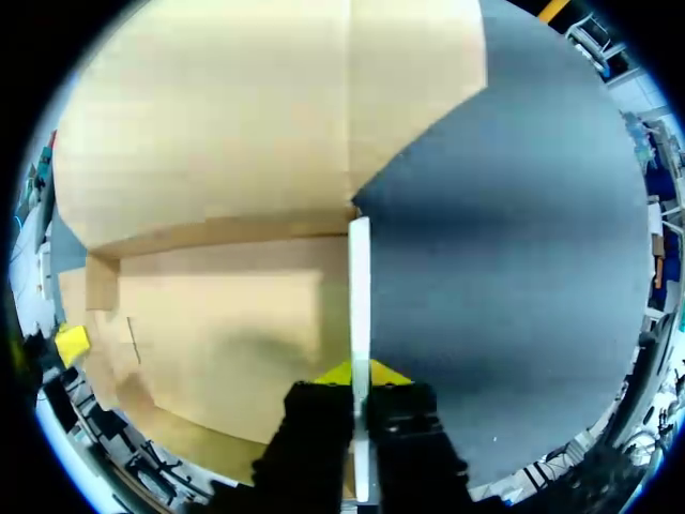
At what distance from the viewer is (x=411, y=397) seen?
6.8cm

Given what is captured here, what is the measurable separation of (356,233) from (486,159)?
96mm

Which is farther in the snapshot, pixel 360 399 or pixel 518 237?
pixel 518 237

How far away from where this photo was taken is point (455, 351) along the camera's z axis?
0.11 m

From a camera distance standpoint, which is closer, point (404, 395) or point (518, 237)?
point (404, 395)

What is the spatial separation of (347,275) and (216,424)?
5.85 inches

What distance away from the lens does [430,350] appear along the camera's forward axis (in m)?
0.11

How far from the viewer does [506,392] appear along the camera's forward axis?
0.369ft

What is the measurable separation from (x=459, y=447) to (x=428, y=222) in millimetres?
160

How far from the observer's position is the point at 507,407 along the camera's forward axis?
0.11 meters

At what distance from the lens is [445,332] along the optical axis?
10.8cm

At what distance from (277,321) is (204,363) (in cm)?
6.4

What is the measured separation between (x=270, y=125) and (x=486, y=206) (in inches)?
4.23

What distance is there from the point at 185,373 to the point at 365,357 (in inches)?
5.30

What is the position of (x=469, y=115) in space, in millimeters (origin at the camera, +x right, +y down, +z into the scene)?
(66, -95, 96)

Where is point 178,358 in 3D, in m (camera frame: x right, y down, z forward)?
(-0.122, 0.057, 0.108)

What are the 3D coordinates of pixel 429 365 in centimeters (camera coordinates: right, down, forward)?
(3.9, 4.9, 10.9)

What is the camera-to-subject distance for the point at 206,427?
11.4 cm

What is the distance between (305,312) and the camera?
0.10 meters

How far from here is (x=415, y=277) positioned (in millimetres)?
105

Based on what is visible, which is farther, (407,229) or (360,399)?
(407,229)
